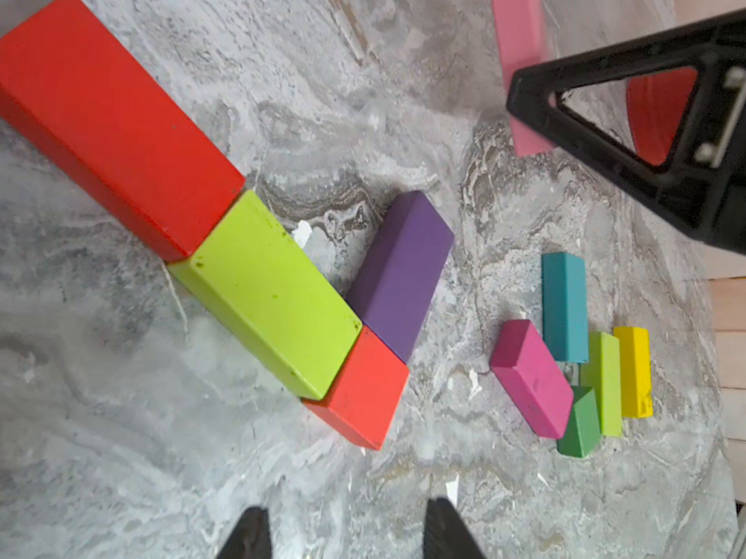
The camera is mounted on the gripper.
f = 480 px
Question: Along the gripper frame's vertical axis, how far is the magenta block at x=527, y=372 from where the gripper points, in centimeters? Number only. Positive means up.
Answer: -6.8

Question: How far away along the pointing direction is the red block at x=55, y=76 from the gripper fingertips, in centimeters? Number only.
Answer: 5.2

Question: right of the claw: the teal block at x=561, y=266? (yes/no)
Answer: yes

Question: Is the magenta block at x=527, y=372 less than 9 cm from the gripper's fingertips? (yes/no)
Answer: no

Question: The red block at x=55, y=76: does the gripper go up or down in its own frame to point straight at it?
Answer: up

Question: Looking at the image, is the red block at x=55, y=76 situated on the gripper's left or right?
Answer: left

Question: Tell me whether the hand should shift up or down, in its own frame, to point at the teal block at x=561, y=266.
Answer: down

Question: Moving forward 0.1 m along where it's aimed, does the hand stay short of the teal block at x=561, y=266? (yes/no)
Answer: yes

